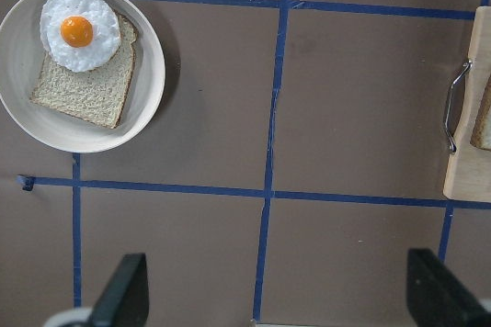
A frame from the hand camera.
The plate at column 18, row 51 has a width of 20 centimeters.
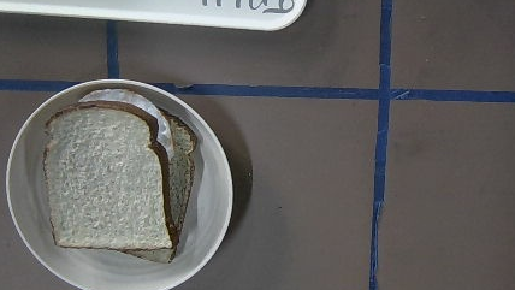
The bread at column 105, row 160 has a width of 10 centimeters.
